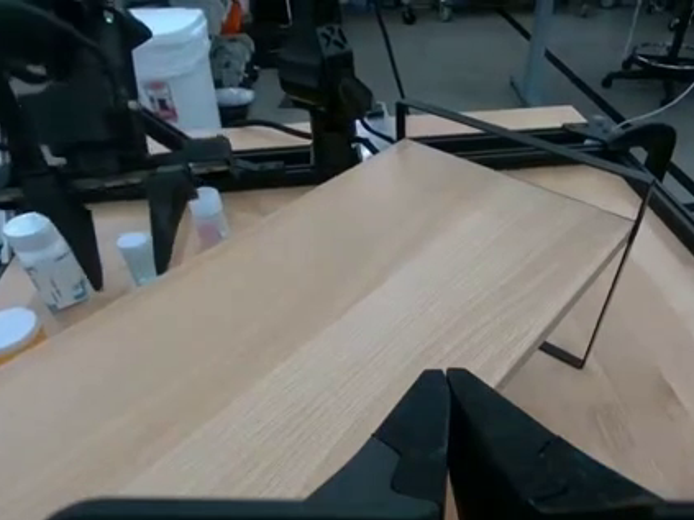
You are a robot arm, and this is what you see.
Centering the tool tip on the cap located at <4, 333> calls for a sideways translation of 29.8 cm left.
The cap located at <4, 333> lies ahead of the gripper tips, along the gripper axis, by 25.8 cm.
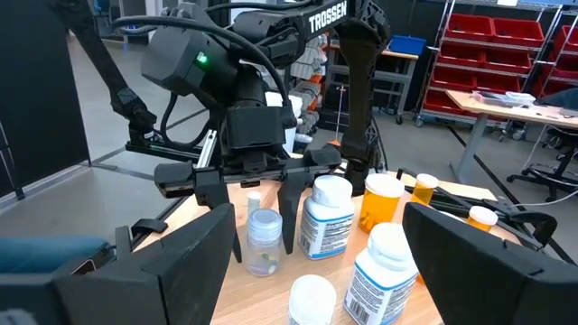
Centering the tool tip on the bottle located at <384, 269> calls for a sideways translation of 6.1 cm right.
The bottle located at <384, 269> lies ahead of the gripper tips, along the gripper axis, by 8.2 cm.
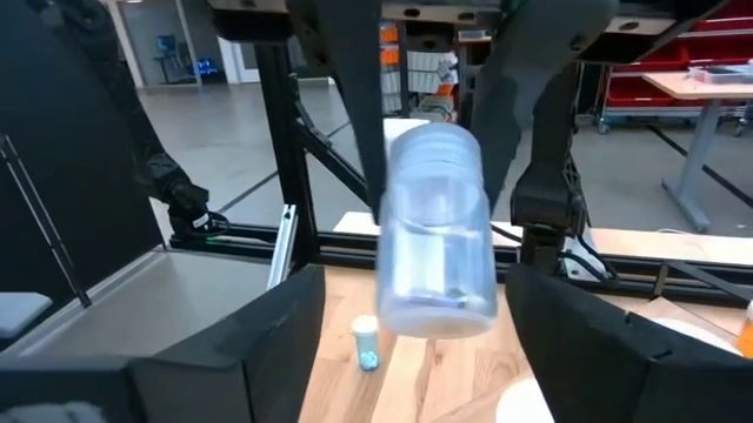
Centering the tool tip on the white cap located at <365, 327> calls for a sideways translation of 2.4 cm left.
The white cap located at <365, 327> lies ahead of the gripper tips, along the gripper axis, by 23.5 cm.
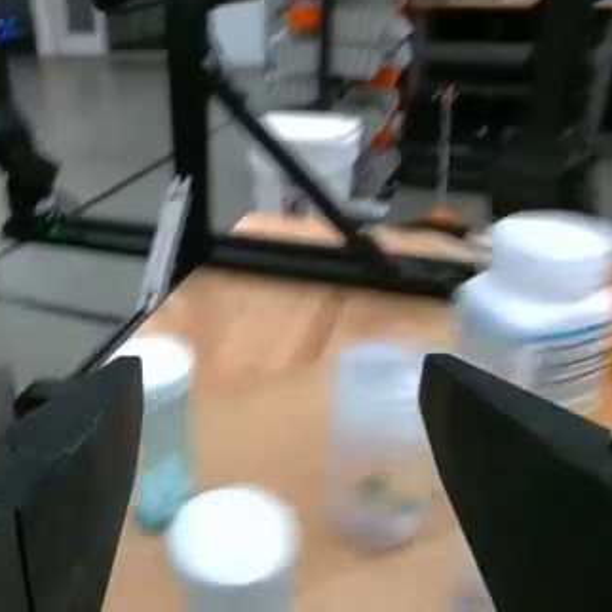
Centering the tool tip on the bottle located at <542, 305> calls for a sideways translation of 9.7 cm right.
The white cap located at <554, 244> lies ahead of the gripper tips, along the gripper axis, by 9.9 cm.
